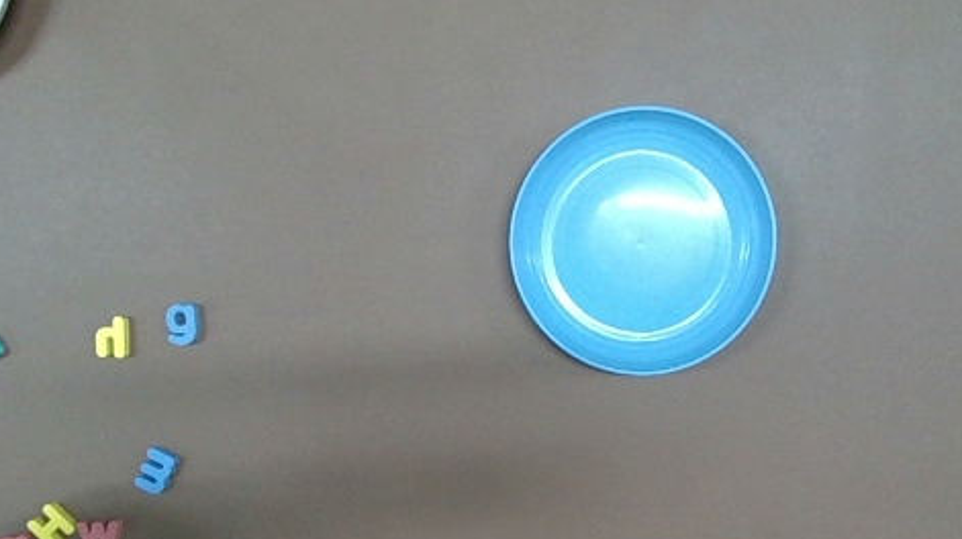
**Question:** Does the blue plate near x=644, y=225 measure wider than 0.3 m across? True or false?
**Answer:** false

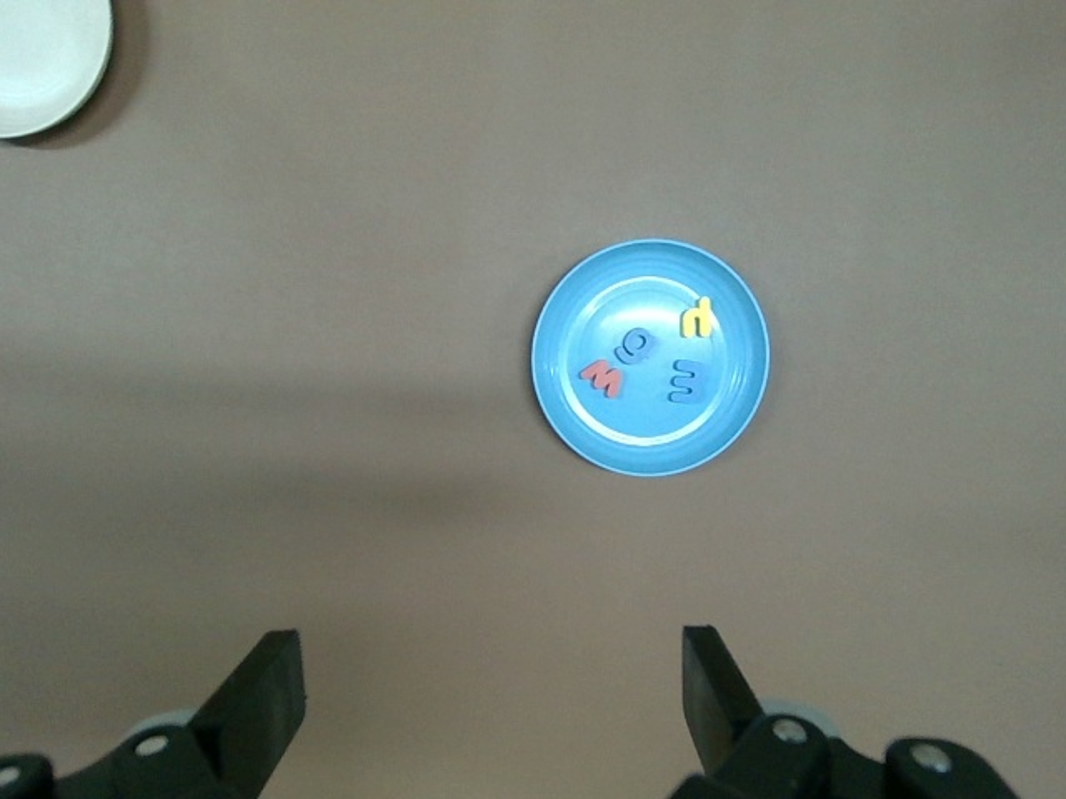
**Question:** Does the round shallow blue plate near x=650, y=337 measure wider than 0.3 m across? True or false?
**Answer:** false

